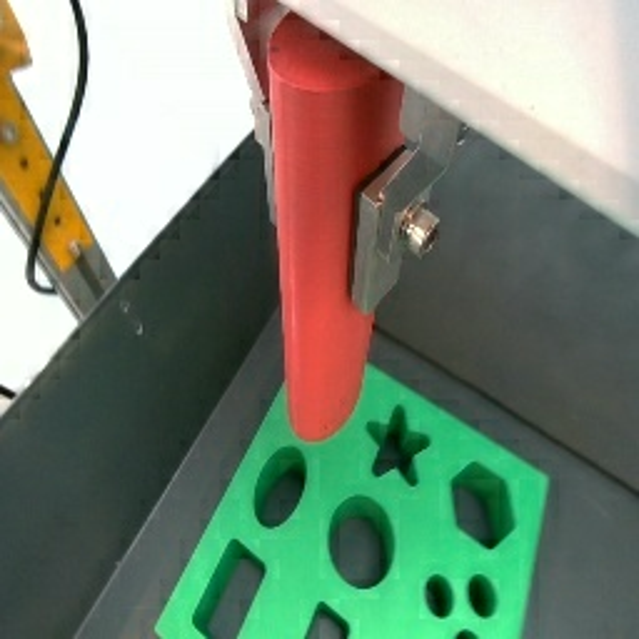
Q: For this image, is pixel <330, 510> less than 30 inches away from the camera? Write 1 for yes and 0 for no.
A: 1
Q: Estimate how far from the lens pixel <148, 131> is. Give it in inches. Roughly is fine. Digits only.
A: 25
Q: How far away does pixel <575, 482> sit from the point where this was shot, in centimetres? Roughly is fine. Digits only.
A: 37
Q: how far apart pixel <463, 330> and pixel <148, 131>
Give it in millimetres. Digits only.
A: 541
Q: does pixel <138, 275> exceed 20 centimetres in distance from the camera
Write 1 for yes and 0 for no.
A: 1
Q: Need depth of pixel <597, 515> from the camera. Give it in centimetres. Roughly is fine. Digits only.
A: 36
